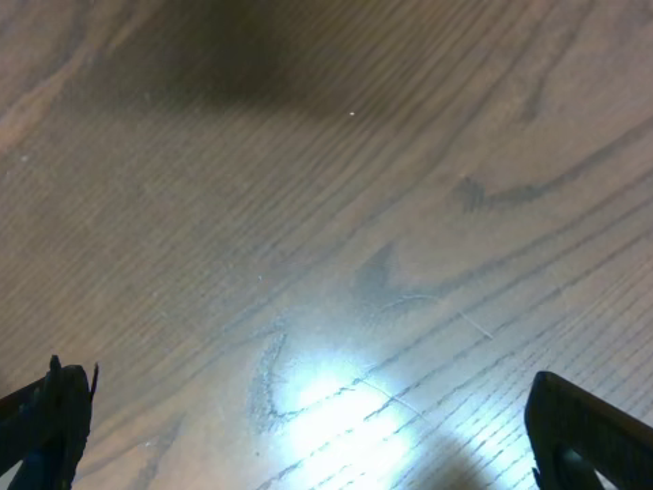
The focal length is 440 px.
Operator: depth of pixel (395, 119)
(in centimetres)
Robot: 24.0
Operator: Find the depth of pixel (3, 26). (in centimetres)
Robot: 23.5
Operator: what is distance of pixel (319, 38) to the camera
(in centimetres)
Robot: 23.5
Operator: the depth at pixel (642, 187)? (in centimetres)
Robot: 24.4
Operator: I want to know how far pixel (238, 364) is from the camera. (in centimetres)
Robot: 25.5
